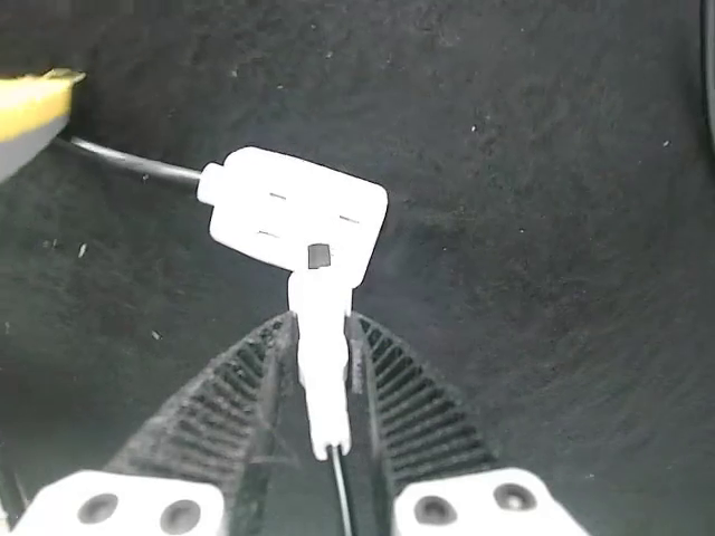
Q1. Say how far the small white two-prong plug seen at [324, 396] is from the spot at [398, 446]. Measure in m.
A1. About 0.033 m apart.

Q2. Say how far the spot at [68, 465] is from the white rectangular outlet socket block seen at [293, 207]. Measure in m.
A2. About 0.153 m apart.

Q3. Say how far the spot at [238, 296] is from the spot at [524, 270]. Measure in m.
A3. About 0.098 m apart.

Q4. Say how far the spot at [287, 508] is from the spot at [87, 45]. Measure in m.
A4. About 0.185 m apart.

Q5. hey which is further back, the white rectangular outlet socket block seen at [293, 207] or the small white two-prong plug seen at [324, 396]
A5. The white rectangular outlet socket block, it's more distant.

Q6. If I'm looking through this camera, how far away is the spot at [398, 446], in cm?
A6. It's 8.7 cm away.

